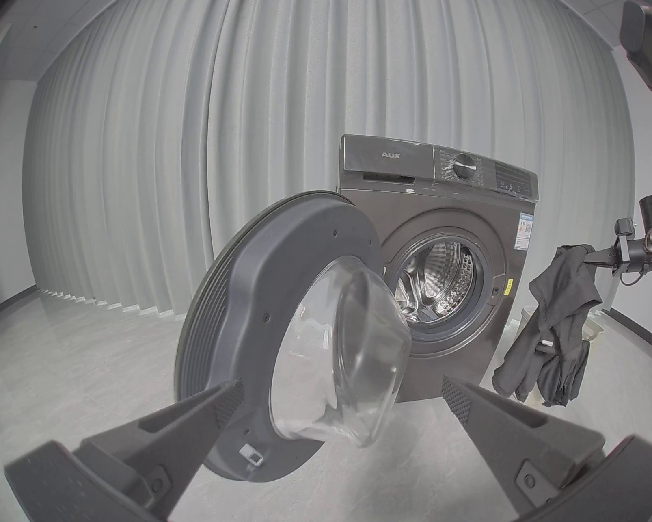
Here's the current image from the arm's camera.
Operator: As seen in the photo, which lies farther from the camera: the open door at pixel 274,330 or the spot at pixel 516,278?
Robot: The spot at pixel 516,278
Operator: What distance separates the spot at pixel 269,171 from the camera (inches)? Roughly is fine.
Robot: Approximately 37 inches
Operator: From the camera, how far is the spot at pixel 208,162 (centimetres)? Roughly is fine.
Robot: Approximately 91 centimetres
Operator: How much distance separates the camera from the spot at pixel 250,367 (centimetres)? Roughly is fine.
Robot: Approximately 16 centimetres
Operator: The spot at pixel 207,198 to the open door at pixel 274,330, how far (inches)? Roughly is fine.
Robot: Approximately 41 inches
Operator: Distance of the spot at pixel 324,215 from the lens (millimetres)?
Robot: Approximately 229 millimetres
